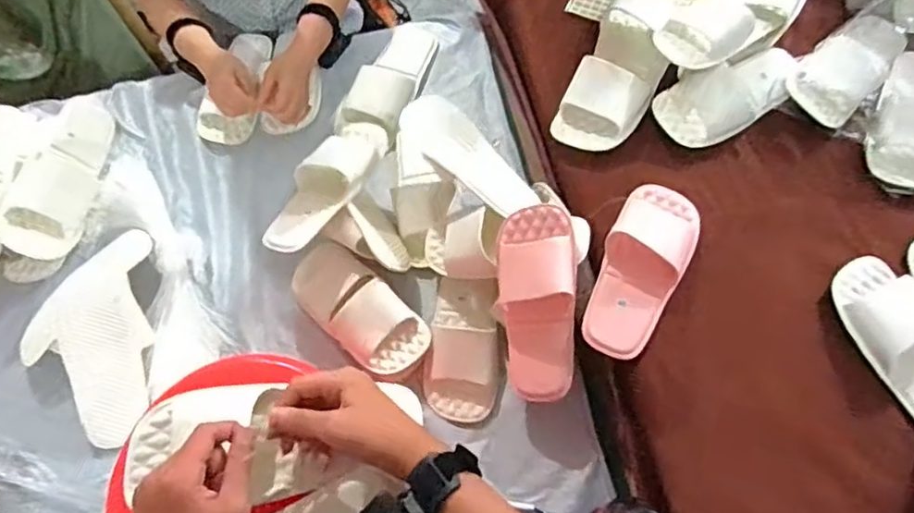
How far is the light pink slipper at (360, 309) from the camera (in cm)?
88.6
